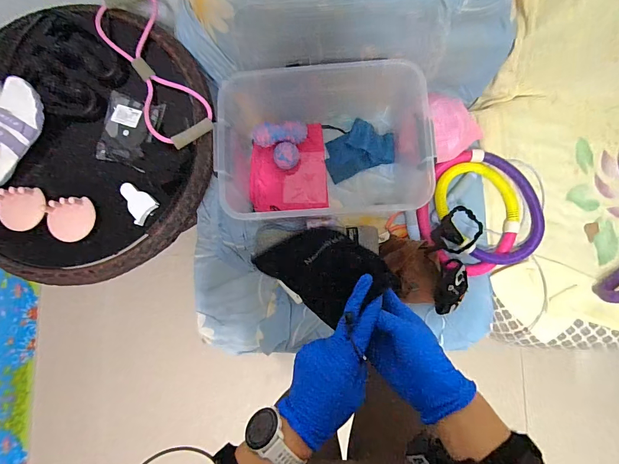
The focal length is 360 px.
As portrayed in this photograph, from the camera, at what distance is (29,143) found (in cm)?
73.0

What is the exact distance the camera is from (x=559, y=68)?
888mm

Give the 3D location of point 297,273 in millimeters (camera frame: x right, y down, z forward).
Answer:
(-17, 58, 499)

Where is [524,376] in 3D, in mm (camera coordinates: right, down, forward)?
(740, 500, 1265)

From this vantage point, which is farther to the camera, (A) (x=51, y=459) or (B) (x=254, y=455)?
(A) (x=51, y=459)

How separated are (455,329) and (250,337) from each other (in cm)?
52.1

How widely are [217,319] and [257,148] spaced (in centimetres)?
47.6

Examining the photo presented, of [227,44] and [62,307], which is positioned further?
[62,307]

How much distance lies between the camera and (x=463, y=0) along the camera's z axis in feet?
2.382

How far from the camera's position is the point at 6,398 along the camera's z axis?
1218 millimetres

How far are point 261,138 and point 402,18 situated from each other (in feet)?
1.371

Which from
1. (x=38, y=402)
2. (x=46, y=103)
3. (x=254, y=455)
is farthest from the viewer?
(x=38, y=402)

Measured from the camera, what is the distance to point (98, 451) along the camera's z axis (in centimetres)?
131.7

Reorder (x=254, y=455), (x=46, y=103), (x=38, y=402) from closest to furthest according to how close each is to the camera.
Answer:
1. (x=254, y=455)
2. (x=46, y=103)
3. (x=38, y=402)

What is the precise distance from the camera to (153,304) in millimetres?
1450

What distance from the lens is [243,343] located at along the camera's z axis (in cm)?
92.5

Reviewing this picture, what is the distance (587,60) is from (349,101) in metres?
0.559

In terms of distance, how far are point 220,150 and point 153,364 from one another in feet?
3.606

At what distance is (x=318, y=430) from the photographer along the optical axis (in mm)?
364

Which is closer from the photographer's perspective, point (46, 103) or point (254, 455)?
point (254, 455)

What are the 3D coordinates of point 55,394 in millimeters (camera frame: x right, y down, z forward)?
(-935, 598, 1271)

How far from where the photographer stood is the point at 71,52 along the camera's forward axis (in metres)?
0.764

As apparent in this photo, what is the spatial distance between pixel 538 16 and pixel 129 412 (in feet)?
5.868
